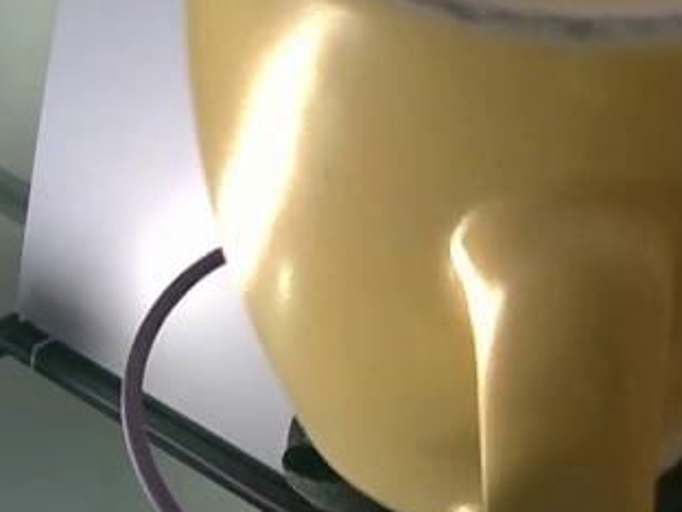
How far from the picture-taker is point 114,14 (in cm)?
73.7

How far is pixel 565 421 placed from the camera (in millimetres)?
60

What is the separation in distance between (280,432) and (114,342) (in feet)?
0.625

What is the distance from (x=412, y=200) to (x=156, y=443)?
2.675 ft

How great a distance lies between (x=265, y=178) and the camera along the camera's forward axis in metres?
0.072

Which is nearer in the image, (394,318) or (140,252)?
(394,318)

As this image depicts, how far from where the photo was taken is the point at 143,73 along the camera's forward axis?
74.1 cm

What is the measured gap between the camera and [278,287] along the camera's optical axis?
0.271 ft

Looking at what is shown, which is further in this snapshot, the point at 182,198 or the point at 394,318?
the point at 182,198

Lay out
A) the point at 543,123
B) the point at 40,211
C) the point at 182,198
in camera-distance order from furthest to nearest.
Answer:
the point at 40,211 > the point at 182,198 > the point at 543,123

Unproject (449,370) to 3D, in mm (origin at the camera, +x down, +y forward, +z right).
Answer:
(10, 77, 10)

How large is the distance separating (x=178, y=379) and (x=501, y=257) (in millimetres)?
801

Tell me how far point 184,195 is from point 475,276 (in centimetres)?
71.1

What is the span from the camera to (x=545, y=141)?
0.183 ft

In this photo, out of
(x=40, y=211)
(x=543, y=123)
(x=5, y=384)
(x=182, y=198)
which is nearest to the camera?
(x=543, y=123)

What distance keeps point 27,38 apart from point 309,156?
100.3 centimetres

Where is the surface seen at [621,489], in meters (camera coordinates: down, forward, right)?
(0.018, 0.063, 0.021)

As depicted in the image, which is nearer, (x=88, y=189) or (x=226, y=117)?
(x=226, y=117)

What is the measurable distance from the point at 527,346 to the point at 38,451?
1.069 meters

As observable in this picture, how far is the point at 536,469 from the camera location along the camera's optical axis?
0.063 m

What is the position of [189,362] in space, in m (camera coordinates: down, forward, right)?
(0.101, 0.821, -0.142)

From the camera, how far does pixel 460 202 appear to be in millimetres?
61

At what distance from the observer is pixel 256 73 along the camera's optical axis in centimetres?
6.5
